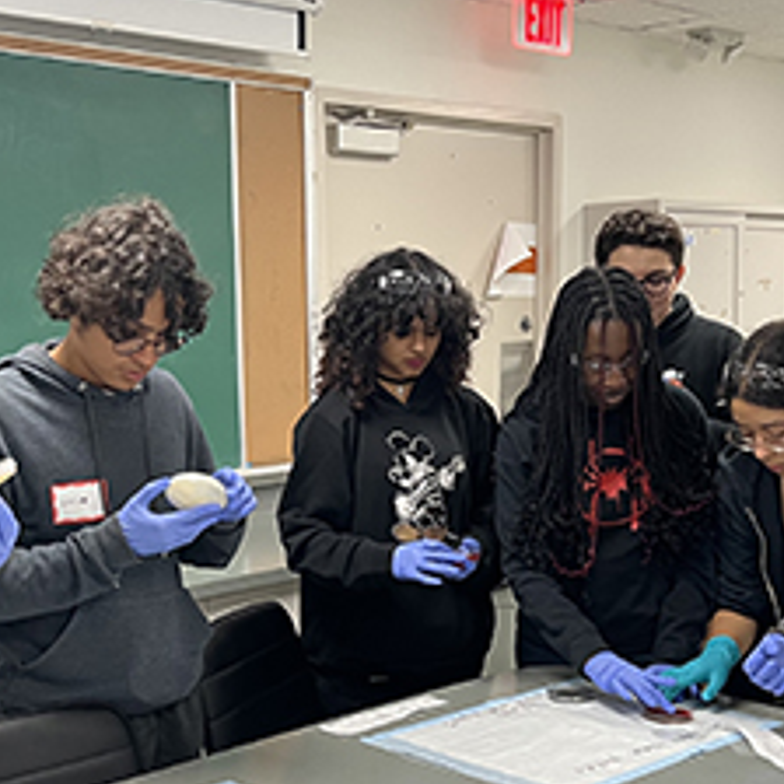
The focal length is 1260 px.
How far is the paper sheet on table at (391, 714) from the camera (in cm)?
198.8
